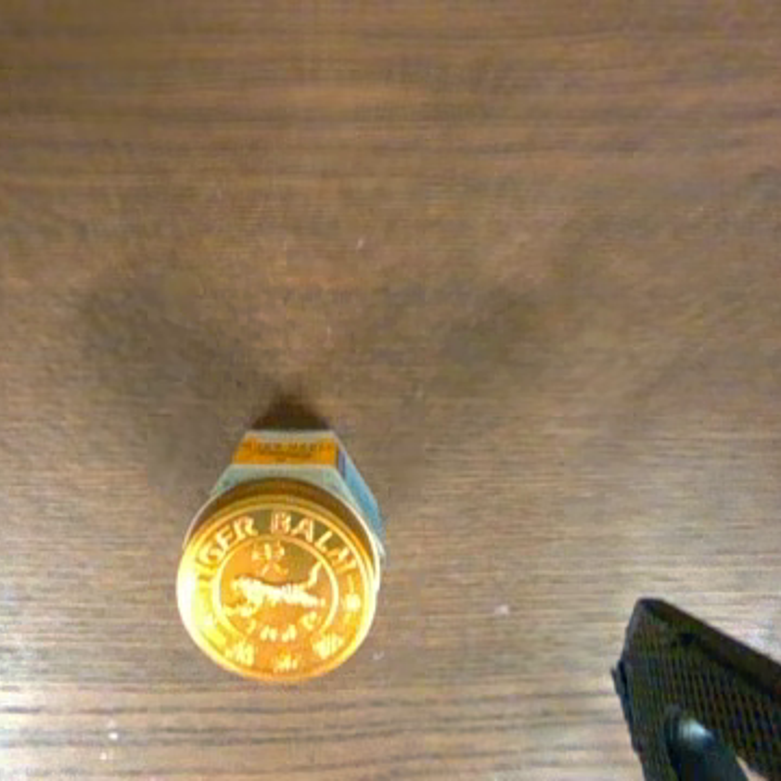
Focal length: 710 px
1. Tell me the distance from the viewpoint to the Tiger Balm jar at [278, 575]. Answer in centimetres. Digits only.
13.8
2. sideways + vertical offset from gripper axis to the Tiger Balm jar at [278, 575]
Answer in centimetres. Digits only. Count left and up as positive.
0.1, -2.1
